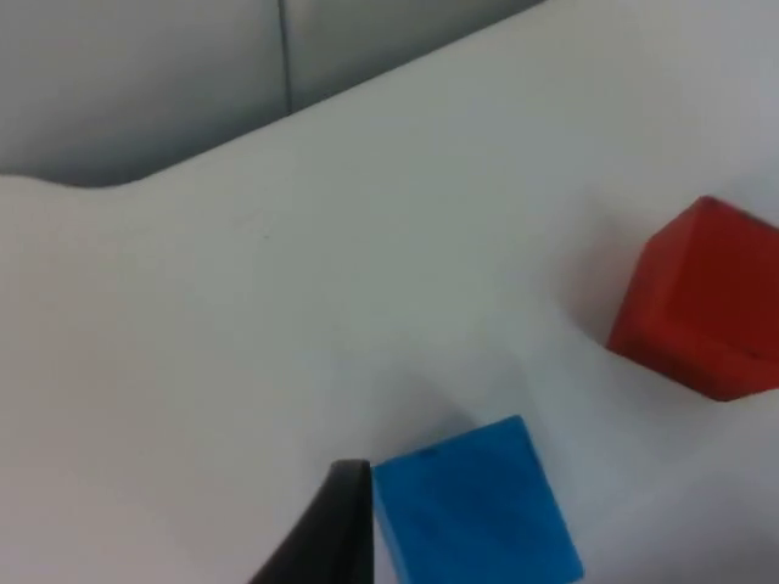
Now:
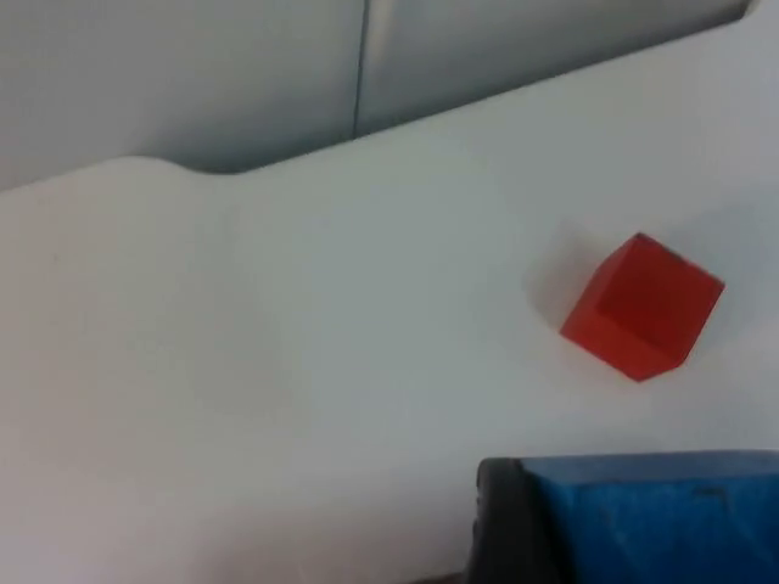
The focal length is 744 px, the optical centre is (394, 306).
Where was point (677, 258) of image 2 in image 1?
[766, 226]
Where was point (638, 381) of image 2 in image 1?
[725, 401]
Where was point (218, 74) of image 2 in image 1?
[70, 38]
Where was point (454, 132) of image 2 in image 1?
[423, 89]
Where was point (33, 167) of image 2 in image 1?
out of view
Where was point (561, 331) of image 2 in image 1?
[608, 345]
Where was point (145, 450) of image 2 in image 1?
out of view
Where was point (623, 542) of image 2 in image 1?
out of view
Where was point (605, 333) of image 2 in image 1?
[678, 346]
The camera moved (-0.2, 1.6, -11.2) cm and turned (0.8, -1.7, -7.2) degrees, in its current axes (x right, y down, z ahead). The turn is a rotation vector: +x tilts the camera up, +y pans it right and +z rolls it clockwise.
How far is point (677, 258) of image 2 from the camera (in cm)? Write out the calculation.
In image 1: (766, 226)
Lens distortion: small
Corrected for the turn = (766, 226) rotated by (-0.8, 1.7, 7.2) degrees = (800, 285)
Shift in x = 800 − 677 = 123 px
Pixels from centre = 800 − 394 = 406 px
Depth = (focal length × move right − pixels from centre × move ahead) / shift = (744 × (-0.2) − 406 × (-11.2)) / 123 = (-148.8 − (-4547.2)) / 123 = 4398.4 / 123 = 35.8 cm
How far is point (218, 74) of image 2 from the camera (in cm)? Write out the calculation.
In image 1: (70, 38)
Lens distortion: small
Corrected for the turn = (70, 38) rotated by (-0.8, 1.7, 7.2) degrees = (132, 16)
Shift in x = 132 − 218 = -86 px
Pixels from centre = 132 − 394 = -262 px
Depth = (focal length × move right − pixels from centre × move ahead) / shift = (744 × (-0.2) − (-262) × (-11.2)) / (-86) = (-148.8 − 2934.4) / (-86) = -3083.2 / (-86) = 35.9 cm
